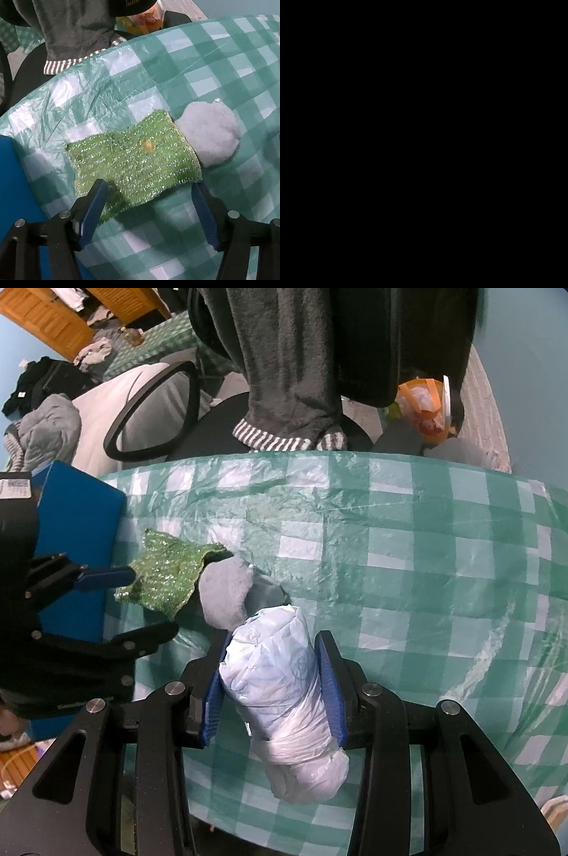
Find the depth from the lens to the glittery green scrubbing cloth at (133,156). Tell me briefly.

About 13.2cm from the camera.

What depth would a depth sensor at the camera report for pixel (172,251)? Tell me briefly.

It's 15.0cm away.

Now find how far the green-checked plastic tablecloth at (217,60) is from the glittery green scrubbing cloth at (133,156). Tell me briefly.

Just about 15.4cm.

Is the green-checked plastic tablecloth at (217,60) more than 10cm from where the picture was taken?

yes

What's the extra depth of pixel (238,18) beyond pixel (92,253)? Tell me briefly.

I'd say 2.8cm.

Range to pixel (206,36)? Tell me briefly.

Looks like 17.2cm.

